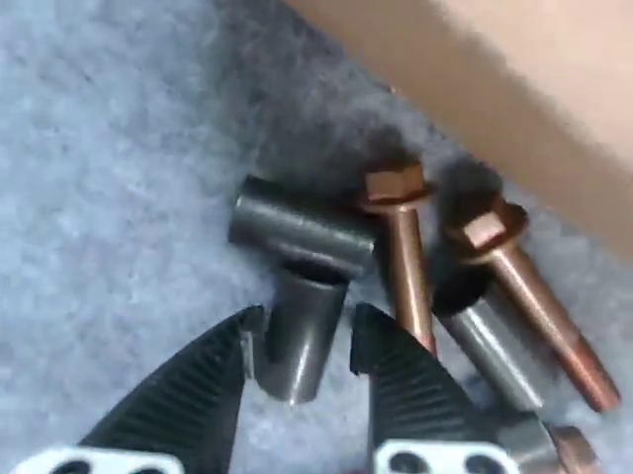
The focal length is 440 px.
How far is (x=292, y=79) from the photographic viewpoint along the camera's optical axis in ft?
0.385

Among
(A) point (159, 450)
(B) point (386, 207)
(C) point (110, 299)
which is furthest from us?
(C) point (110, 299)

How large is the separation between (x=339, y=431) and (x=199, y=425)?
0.227 ft

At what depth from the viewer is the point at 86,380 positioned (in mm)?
140

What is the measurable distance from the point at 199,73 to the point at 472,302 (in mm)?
94

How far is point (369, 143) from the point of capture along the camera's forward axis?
0.395ft

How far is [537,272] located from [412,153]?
0.147 feet

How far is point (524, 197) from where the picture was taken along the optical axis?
122 millimetres

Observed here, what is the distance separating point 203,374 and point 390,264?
0.054 metres

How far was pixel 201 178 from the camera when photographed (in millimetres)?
124

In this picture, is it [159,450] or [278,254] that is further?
[278,254]

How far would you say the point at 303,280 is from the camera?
11.3 cm

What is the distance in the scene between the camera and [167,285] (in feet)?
0.432

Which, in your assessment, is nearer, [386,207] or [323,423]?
[386,207]

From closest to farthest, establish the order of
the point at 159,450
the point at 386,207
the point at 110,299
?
the point at 159,450 < the point at 386,207 < the point at 110,299

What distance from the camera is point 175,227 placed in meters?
0.127

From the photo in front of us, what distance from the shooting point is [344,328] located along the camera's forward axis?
133mm

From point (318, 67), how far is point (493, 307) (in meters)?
0.077

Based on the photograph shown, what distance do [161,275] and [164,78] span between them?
0.055 m

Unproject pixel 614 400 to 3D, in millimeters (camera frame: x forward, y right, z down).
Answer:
(123, 80, 45)

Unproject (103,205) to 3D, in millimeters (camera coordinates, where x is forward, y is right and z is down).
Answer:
(126, -62, -9)

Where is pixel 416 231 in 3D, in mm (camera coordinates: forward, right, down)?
(114, 23, -2)
